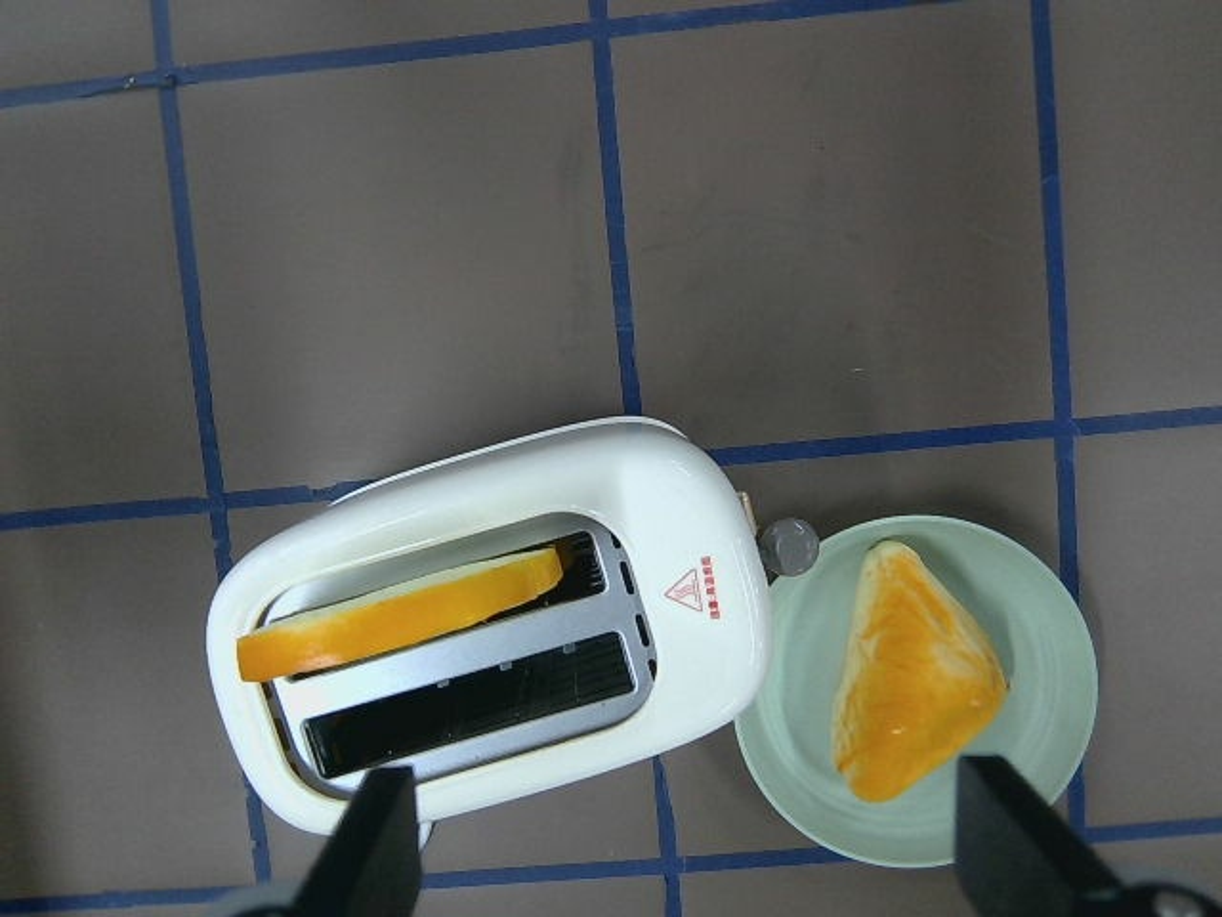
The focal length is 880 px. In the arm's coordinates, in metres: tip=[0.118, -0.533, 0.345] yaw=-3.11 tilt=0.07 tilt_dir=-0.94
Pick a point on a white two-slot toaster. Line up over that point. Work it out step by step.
White two-slot toaster: at (631, 478)
Spot straight below the gripper: (667, 594)
Error right in the image ≈ -0.014 m
Error up in the image ≈ 0.045 m
Image right, in the arm's axes = (cos(yaw), sin(yaw)) = (cos(-3.11), sin(-3.11)) = (-1.000, -0.032)
Image up, in the arm's axes = (-sin(yaw), cos(yaw)) = (0.032, -1.000)
Move = error right · image right + error up · image up = -0.014 · (-1.000, -0.032) + 0.045 · (0.032, -1.000) = (0.015, -0.045) m
New position = tip + move = (0.118, -0.533) + (0.015, -0.045) = (0.133, -0.578) m
Distance to move = √(0.015² + (-0.045)²) = 0.047 m
Lined up before moving (within 0.02 m)? 0.047 ≥ 0.02, so no
